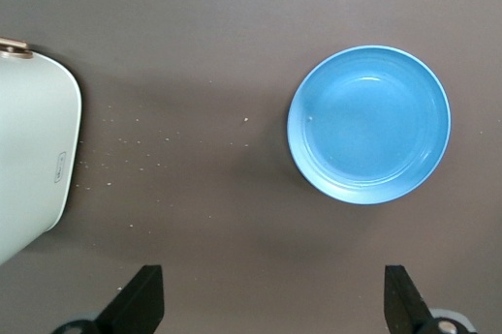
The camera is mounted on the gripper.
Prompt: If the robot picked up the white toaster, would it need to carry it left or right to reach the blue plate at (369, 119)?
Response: Right

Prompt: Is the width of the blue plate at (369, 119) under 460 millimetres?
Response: Yes

